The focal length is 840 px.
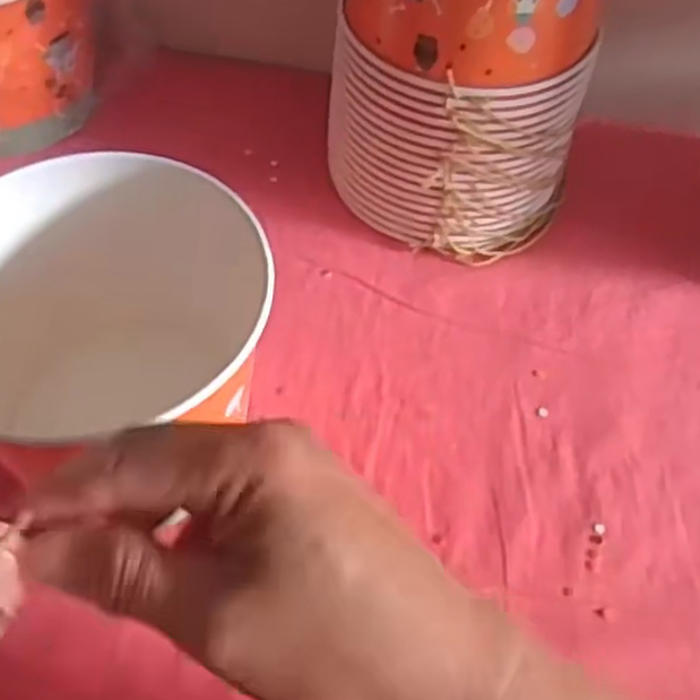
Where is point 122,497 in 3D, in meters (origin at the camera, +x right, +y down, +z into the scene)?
(-0.069, 0.044, 0.259)

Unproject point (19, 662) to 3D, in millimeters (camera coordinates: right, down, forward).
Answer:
(-153, 144, 402)

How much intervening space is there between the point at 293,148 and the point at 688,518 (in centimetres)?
36.1

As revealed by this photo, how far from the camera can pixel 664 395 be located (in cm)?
51.0

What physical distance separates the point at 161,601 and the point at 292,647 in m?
0.041

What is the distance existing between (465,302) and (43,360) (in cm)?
26.1

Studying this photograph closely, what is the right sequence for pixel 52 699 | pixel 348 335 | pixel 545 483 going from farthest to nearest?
pixel 348 335
pixel 545 483
pixel 52 699

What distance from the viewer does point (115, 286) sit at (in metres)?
0.505

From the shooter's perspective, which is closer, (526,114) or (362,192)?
(526,114)

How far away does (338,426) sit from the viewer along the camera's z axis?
1.597ft

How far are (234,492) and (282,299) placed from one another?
296mm

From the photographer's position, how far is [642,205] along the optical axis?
24.11 inches

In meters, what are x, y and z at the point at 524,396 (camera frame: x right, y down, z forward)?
(0.103, 0.026, 0.505)

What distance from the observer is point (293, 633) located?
0.803ft

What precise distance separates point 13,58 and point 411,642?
457 millimetres

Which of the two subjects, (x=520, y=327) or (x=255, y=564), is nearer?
(x=255, y=564)

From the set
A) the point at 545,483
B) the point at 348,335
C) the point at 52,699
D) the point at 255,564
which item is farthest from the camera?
the point at 348,335

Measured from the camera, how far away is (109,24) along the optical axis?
0.612 m

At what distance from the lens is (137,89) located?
2.125 ft

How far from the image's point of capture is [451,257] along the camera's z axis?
56.0 cm

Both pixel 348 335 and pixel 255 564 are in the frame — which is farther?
pixel 348 335

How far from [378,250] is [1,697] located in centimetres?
33.2

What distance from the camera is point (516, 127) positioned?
1.603ft
